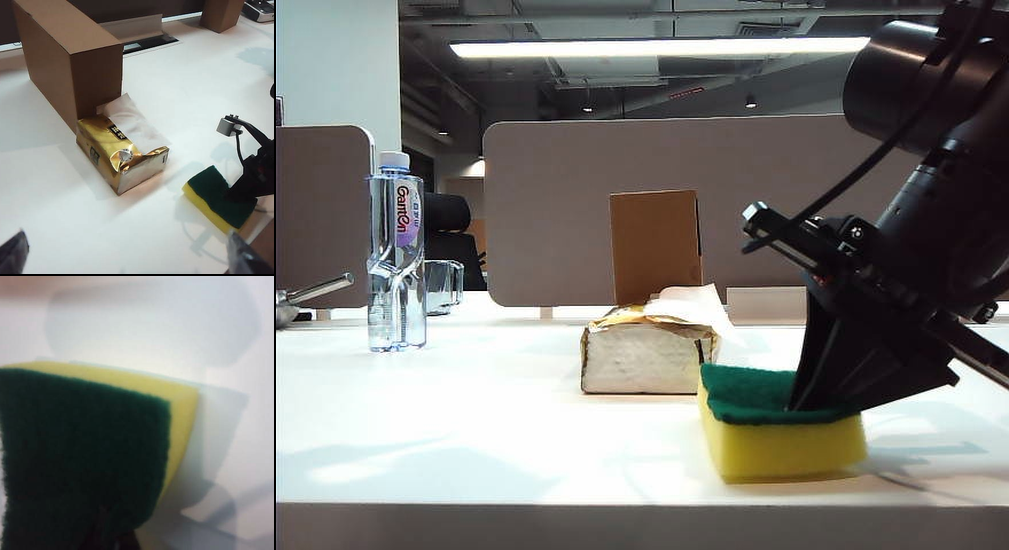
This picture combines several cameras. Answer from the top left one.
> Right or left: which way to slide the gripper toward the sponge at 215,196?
Looks like right.
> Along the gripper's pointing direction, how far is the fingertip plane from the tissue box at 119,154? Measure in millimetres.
265 mm along the approach axis.
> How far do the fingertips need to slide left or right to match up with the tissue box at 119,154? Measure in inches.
1.7 in left.
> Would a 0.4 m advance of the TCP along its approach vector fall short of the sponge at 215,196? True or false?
False.
